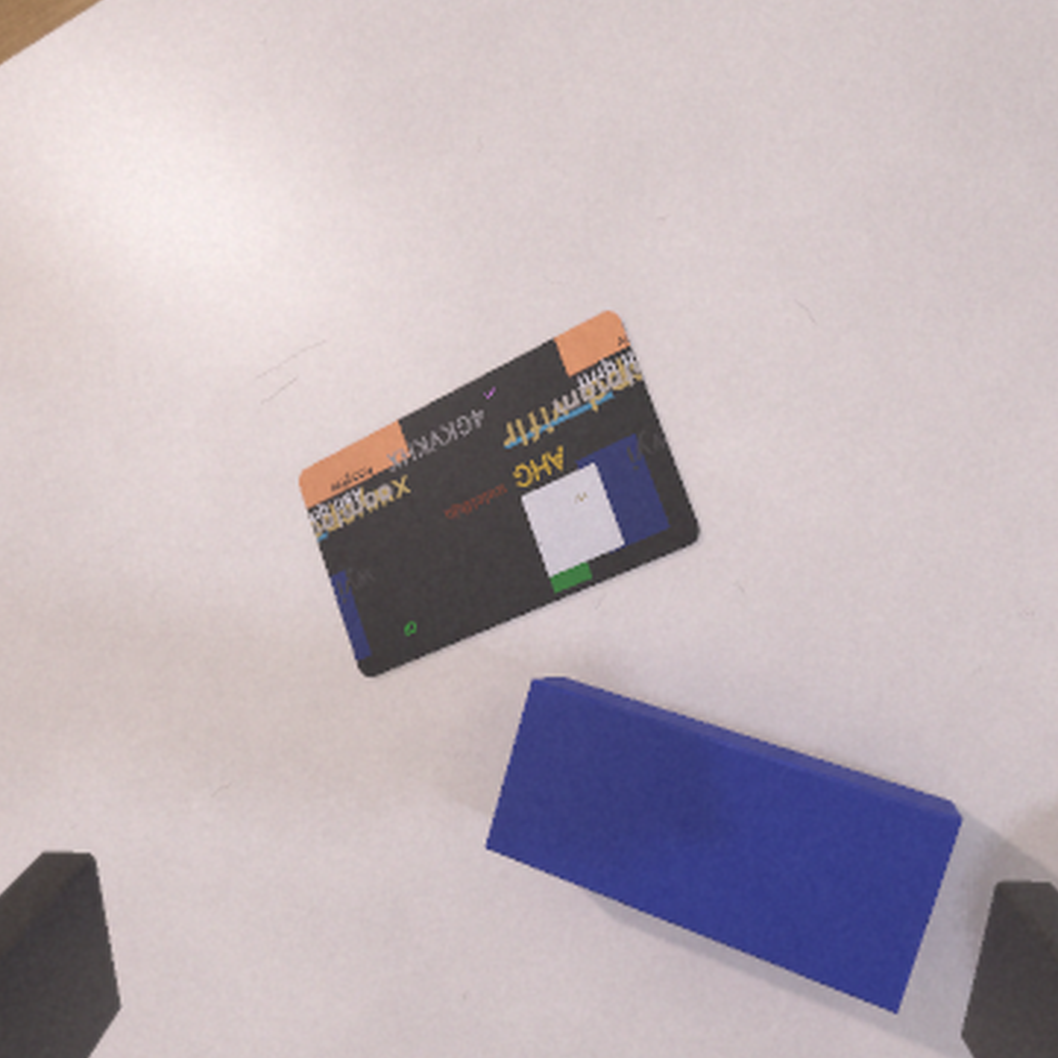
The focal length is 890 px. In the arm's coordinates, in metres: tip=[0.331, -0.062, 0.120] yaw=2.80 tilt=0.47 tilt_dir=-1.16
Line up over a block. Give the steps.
Block: at (728, 836)
Where the gripper would land: (652, 846)
Gap right in the image ≈ 0.014 m
Gap up in the image ≈ 0.003 m
Image right, in the arm's axes = (cos(yaw), sin(yaw)) = (cos(2.80), sin(2.80)) = (-0.942, 0.335)
Image up, in the arm's axes = (-sin(yaw), cos(yaw)) = (-0.335, -0.942)
Move = gap right * image right + gap up * image up = 0.014 * (-0.942, 0.335) + 0.003 * (-0.335, -0.942) = (-0.014, 0.002) m
Goal = tip + move = (0.331, -0.062) + (-0.014, 0.002) = (0.317, -0.060) m
Distance to move = sqrt((-0.014)^2 + 0.002^2) = 0.014 m
Lined up already (within 0.02 m)? 0.014 < 0.02, so yes
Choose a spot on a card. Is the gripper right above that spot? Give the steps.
Card: at (499, 499)
Where the gripper would land: (652, 846)
Gap right in the image ≈ -0.042 m
Gap up in the image ≈ 0.069 m
Image right, in the arm's axes = (cos(yaw), sin(yaw)) = (cos(2.80), sin(2.80)) = (-0.942, 0.335)
Image up, in the arm's axes = (-sin(yaw), cos(yaw)) = (-0.335, -0.942)
Move = gap right * image right + gap up * image up = -0.042 * (-0.942, 0.335) + 0.069 * (-0.335, -0.942) = (0.016, -0.079) m
Goal = tip + move = (0.331, -0.062) + (0.016, -0.079) = (0.347, -0.141) m
Distance to move = sqrt(0.016^2 + (-0.079)^2) = 0.081 m
Lined up (within 0.02 m)? 0.081 >= 0.02, so no
